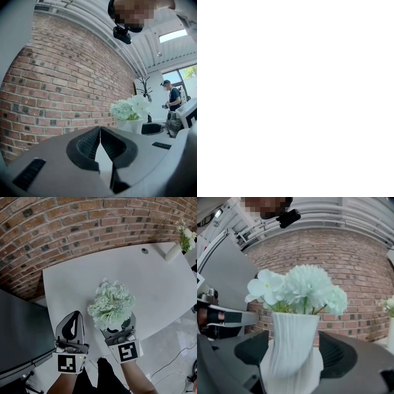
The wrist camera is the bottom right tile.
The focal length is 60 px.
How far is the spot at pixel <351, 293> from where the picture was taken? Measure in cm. The camera is 43.2 centimetres from the spot at pixel <351, 293>.
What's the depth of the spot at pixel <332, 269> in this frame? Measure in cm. Looks like 53.4 centimetres.
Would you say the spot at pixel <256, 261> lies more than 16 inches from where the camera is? yes
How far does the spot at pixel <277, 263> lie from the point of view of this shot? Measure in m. Roughly 0.707 metres.
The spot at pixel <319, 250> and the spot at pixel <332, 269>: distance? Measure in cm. About 30.1 centimetres apart.
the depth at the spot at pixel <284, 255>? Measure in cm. About 72.3 centimetres from the camera.
